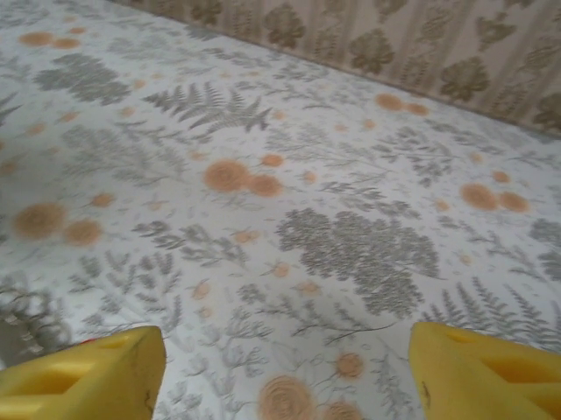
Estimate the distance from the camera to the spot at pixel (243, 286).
Approx. 29 centimetres.
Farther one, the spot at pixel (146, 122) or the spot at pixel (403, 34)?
The spot at pixel (403, 34).
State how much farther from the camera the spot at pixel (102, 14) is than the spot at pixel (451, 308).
Approx. 24 centimetres.
